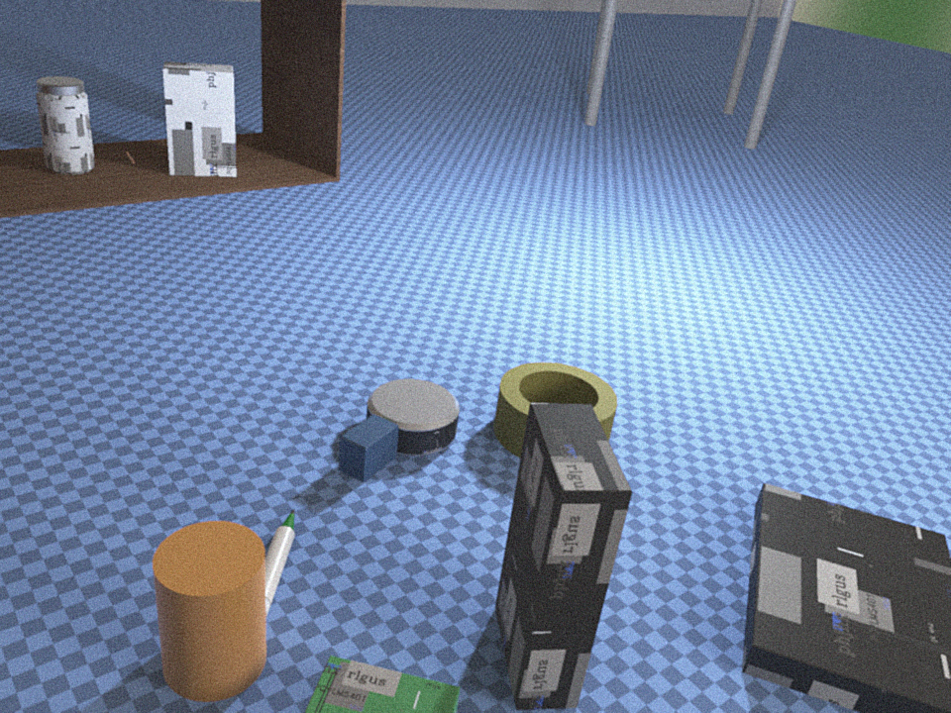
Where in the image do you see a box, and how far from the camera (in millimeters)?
(559, 553), 462 millimeters

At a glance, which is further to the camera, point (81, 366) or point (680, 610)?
point (81, 366)

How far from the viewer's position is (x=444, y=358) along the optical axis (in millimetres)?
910

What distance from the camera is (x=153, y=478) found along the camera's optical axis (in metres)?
0.68

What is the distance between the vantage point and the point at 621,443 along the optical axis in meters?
0.81

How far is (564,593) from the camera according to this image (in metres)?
0.48

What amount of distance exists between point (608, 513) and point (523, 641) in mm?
116

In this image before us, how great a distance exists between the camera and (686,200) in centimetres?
153.1

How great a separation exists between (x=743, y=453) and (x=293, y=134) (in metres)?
1.01

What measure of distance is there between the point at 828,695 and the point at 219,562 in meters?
0.41

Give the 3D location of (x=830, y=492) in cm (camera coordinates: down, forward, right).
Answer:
(12.7, 77.2, 33.0)

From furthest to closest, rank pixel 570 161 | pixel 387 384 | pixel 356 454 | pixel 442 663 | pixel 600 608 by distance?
pixel 570 161 → pixel 387 384 → pixel 356 454 → pixel 442 663 → pixel 600 608

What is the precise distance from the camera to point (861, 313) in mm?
1156

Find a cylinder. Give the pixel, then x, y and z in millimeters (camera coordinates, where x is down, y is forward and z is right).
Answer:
(211,609), at (143, 470, -149)

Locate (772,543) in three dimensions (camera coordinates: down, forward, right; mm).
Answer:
(147, 655, 234)

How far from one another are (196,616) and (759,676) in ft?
1.22

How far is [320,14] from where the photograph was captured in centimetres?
131.9

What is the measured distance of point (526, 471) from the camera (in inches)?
20.36
